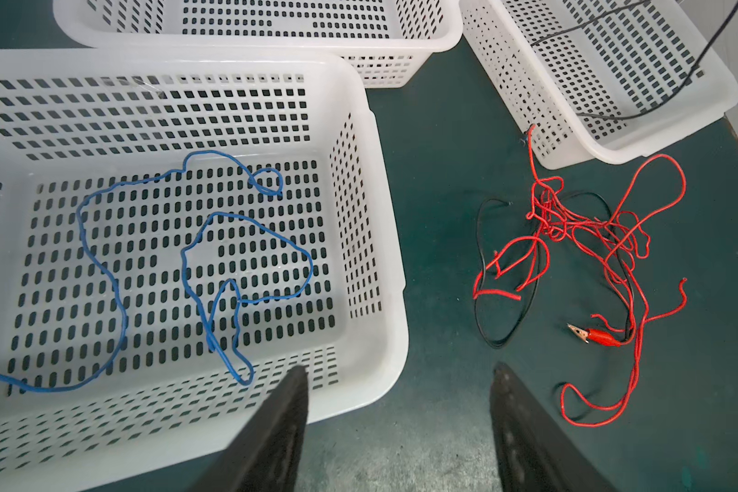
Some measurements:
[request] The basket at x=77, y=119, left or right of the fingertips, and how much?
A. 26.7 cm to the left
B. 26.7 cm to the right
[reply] A.
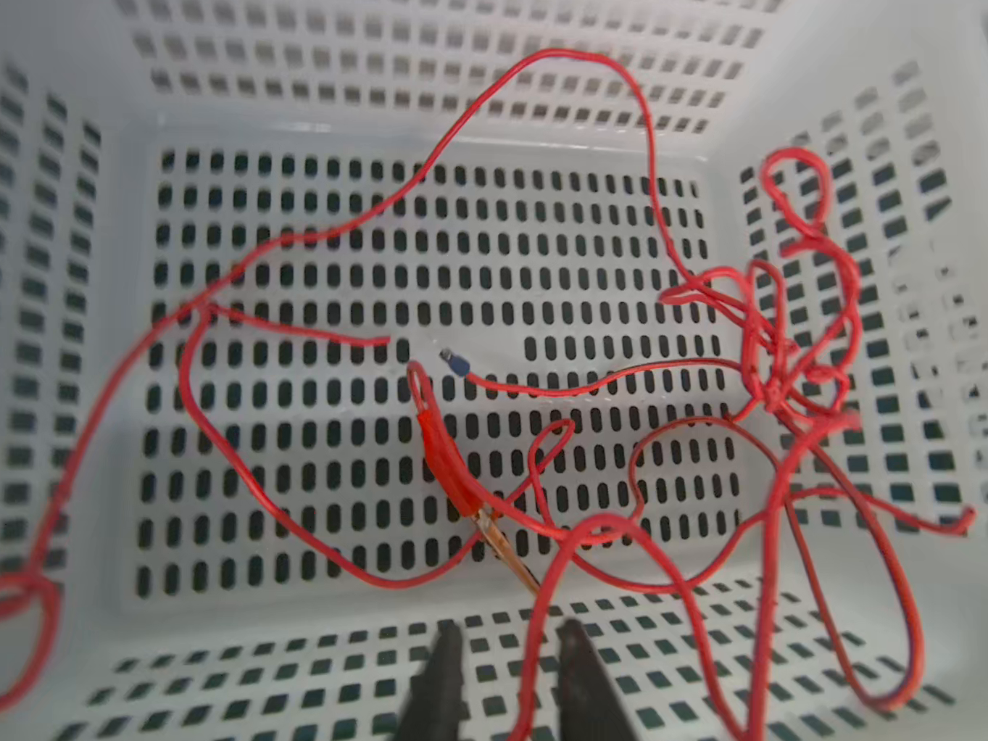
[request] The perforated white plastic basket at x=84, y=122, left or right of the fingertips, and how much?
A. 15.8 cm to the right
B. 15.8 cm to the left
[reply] B.
